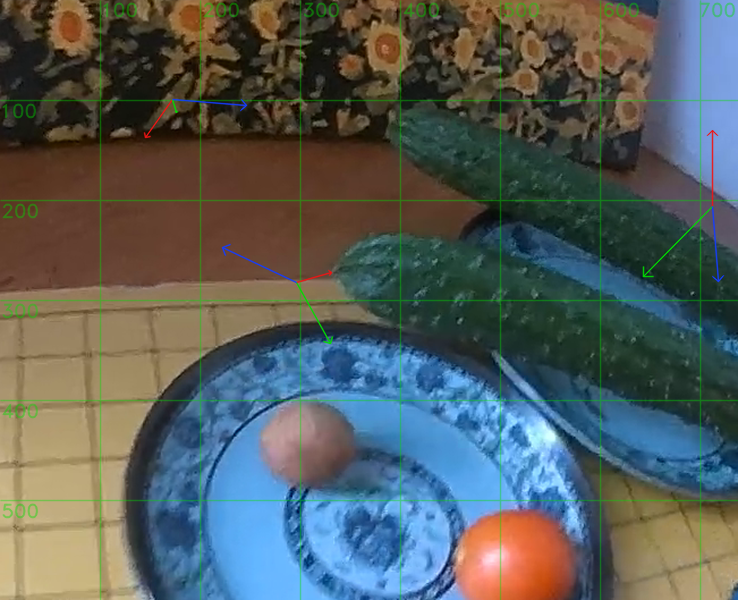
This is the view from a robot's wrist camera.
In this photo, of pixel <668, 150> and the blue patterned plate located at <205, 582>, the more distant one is pixel <668, 150>.
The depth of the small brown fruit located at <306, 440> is 0.19 m.
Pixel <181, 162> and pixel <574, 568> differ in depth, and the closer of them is pixel <574, 568>.
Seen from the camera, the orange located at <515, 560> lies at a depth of 0.17 m.
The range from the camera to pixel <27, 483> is 0.18 m.
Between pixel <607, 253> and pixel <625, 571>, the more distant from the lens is pixel <607, 253>.
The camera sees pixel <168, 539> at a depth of 0.17 m.
